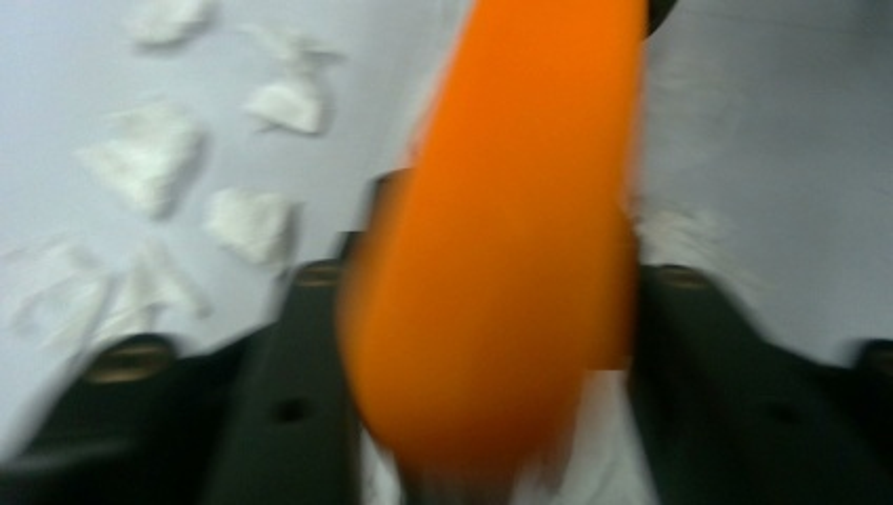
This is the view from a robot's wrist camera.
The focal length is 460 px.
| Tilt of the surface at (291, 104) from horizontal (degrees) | 4° |
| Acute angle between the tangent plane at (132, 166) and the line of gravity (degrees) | 90° |
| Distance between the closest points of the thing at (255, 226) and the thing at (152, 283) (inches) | 0.8 inches |
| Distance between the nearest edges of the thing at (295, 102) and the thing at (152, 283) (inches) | 2.7 inches |
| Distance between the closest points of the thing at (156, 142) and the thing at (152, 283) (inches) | 0.5 inches |
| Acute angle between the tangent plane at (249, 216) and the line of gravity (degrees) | 79° |
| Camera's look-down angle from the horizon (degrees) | 75° |
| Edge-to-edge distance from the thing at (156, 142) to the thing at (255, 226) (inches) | 0.8 inches |
